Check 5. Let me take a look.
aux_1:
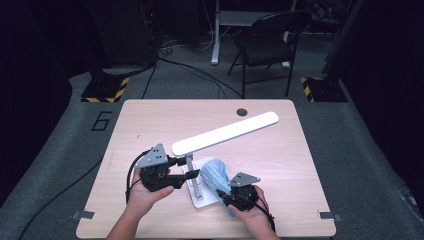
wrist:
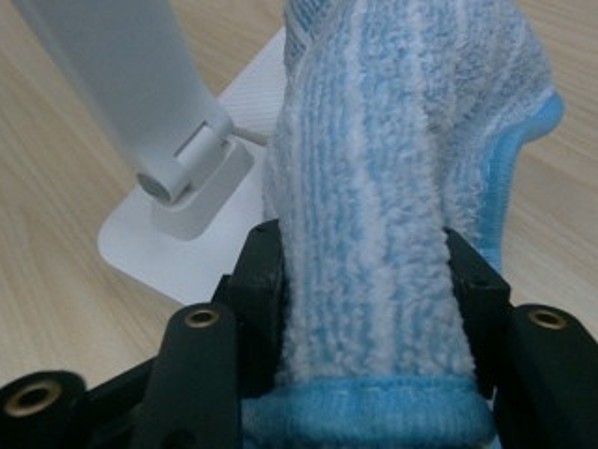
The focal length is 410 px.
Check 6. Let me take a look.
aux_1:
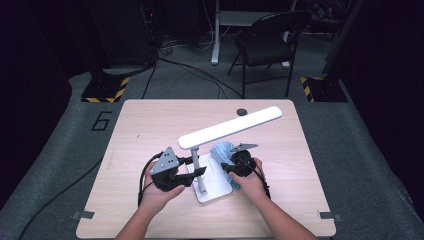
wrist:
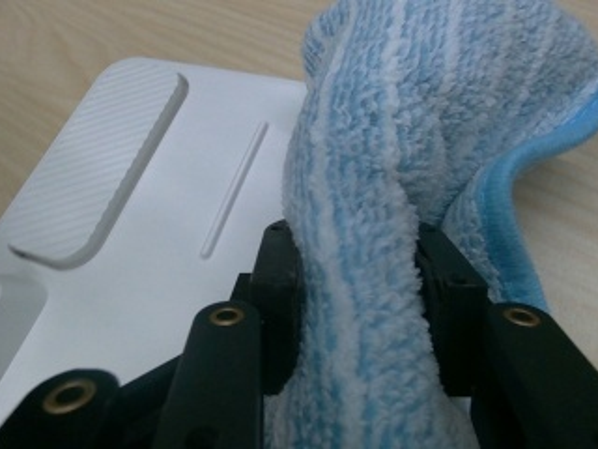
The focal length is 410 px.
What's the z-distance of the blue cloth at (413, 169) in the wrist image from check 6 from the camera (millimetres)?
83 millimeters
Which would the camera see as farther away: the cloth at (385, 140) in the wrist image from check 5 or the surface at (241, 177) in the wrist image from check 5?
the surface at (241, 177) in the wrist image from check 5
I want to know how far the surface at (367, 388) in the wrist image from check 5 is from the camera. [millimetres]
64 millimeters
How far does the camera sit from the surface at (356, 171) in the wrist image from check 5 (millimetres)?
79 millimeters
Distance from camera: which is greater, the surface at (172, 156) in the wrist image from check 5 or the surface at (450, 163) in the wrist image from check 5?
the surface at (172, 156) in the wrist image from check 5
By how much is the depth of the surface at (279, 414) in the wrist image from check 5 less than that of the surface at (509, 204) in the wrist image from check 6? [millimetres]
20 millimeters
